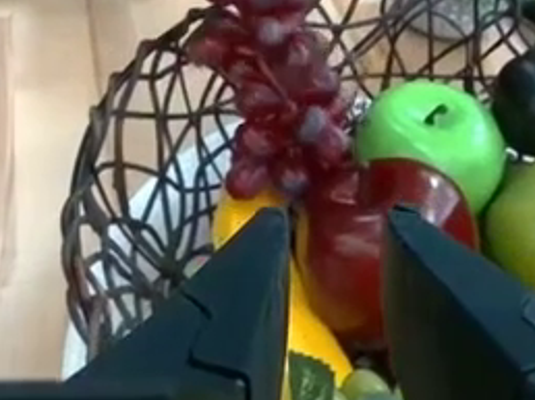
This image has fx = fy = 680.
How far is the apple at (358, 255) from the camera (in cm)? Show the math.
Actual size: about 7.6 cm
Edges: (312, 306), (437, 170)
Size in pixels = sqrt((437 - 312)^2 + (306 - 170)^2) = 185 px
Depth = focal length * actual size / size in pixels = 680 * 7.6 / 185 = 27.9 cm
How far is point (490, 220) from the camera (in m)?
0.324
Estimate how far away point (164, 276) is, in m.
0.320
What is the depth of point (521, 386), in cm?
5.7
